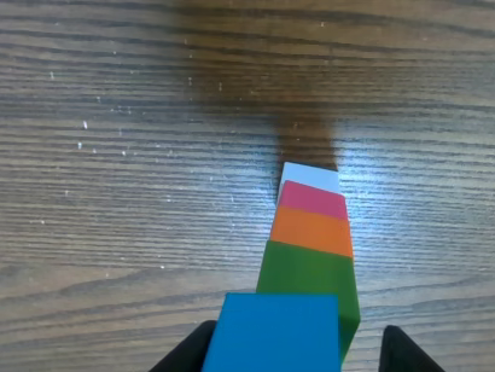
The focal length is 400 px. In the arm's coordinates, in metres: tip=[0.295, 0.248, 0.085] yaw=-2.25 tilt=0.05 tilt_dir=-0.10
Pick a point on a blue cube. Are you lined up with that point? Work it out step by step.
Blue cube: at (273, 361)
Going straight down, the gripper lands at: (307, 192)
Gap right in the picture ≈ -0.003 m
Gap up in the picture ≈ 0.014 m (as if seen from straight overhead; perspective puts the point's pixel below the landing spot)
Picture right, in the arm's axes = (cos(yaw), sin(yaw)) = (cos(-2.25), sin(-2.25)) = (-0.628, -0.778)
Picture up, in the arm's axes = (-sin(yaw), cos(yaw)) = (0.778, -0.628)
Move = gap right * picture right + gap up * picture up = -0.003 * (-0.628, -0.778) + 0.014 * (0.778, -0.628) = (0.013, -0.006) m
Goal = tip + move = (0.295, 0.248) + (0.013, -0.006) = (0.308, 0.242) m
Length of the move = sqrt(0.013^2 + (-0.006)^2) = 0.014 m
Lined up (within 0.02 m)? 0.014 < 0.02, so yes
